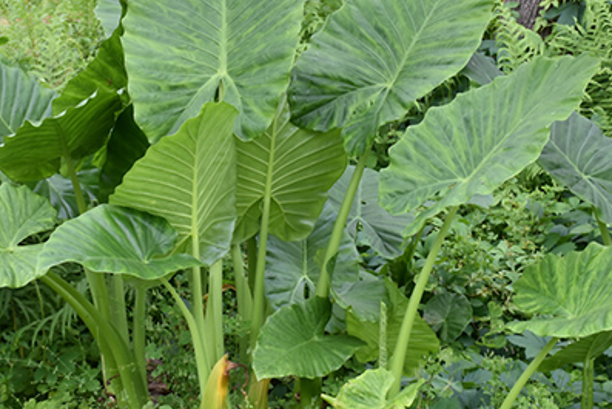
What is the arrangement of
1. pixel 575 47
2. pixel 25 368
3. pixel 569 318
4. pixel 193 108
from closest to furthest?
pixel 569 318
pixel 193 108
pixel 25 368
pixel 575 47

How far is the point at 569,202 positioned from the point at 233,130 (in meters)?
1.77

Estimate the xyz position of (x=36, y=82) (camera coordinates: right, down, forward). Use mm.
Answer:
(-805, -364, 2675)

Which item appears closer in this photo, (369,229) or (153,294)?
(369,229)

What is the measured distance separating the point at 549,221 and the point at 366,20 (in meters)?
1.43

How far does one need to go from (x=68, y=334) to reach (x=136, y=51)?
1.18 m

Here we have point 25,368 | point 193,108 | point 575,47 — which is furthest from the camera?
point 575,47

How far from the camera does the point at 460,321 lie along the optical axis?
2.75 m

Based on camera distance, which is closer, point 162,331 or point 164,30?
point 164,30

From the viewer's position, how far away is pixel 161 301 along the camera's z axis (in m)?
3.27

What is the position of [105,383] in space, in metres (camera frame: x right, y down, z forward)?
(-0.61, 0.55, 2.76)

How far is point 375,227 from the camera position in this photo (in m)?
2.73

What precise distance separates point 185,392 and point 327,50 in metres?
1.15

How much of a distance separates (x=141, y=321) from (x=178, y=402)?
0.27 m

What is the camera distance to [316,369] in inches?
84.8

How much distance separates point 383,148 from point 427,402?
1630 mm

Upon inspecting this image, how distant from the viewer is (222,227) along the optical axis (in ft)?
7.57

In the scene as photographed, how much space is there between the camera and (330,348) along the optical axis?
7.34ft

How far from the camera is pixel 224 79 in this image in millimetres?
2337

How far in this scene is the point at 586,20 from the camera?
4.12 m

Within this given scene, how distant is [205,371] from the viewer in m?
2.42

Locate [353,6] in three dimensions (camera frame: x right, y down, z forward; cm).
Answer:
(13, -53, 240)

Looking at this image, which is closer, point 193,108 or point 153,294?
point 193,108
